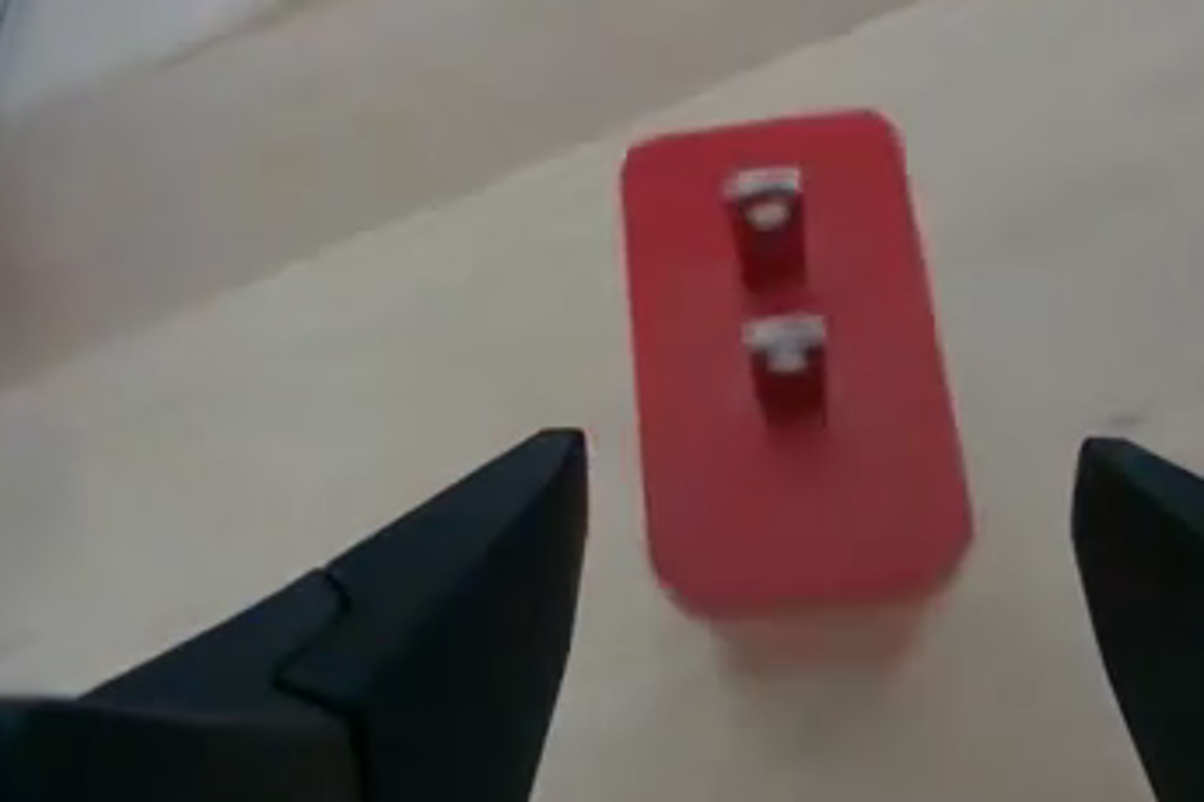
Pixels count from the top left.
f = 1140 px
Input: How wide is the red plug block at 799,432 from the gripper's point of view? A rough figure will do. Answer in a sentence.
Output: The estimated width of the red plug block at 799,432 is 27mm.
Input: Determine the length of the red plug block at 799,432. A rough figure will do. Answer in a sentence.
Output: The object referred to as the red plug block at 799,432 is roughly 46mm long.
